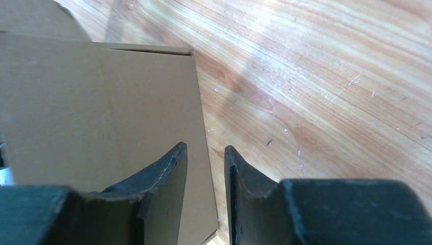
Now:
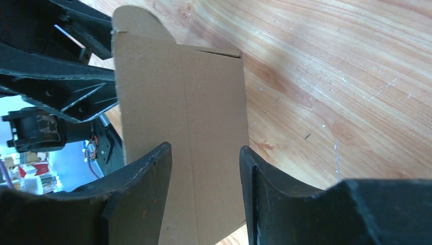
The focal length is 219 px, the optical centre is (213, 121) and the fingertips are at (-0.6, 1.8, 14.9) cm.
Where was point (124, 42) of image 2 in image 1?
[2, 46]
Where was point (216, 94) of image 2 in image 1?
[160, 101]
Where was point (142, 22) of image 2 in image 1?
[39, 17]
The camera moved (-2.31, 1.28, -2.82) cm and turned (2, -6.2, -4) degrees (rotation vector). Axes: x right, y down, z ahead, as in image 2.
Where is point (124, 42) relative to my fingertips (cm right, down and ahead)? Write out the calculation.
Match in image 1: (2, 46)
Lens distortion: small
Corrected for the turn = (2, 46) rotated by (-2, 6.2, 4) degrees = (50, 48)
Disparity in x = 50 - 124 = -74 px
Pixels from centre = 50 - 213 = -163 px
Depth = (focal length * move right - pixels from centre * move ahead) / disparity = (219 * (-2.31) - (-163) * (-2.82)) / (-74) = (-505.89 - 459.66) / (-74) = -965.55 / (-74) = 13.0 cm
Right of the camera = (x - centre x) * depth / focal length = (124 - 213) * 13.0 / 219 = -5.3 cm
Down from the camera = (y - centre y) * depth / focal length = (42 - 121) * 13.0 / 219 = -4.7 cm
Offset = (right, down, depth) - fingertips = (-5.3, -4.7, 13.0) - (-0.6, 1.8, 14.9) = (-4.7, -6.5, -1.9) cm
Between the fingers? no
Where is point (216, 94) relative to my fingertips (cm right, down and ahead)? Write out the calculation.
Match in image 1: (160, 101)
Lens distortion: small
Corrected for the turn = (160, 101) rotated by (-2, 6.2, 4) degrees = (186, 106)
Disparity in x = 186 - 216 = -30 px
Pixels from centre = 186 - 213 = -27 px
Depth = (focal length * move right - pixels from centre * move ahead) / disparity = (219 * (-2.31) - (-27) * (-2.82)) / (-30) = (-505.89 - 76.14) / (-30) = -582.03 / (-30) = 19.4 cm
Right of the camera = (x - centre x) * depth / focal length = (216 - 213) * 19.4 / 219 = 0.3 cm
Down from the camera = (y - centre y) * depth / focal length = (94 - 121) * 19.4 / 219 = -2.4 cm
Offset = (right, down, depth) - fingertips = (0.3, -2.4, 19.4) - (-0.6, 1.8, 14.9) = (0.9, -4.2, 4.5) cm
Between the fingers? no
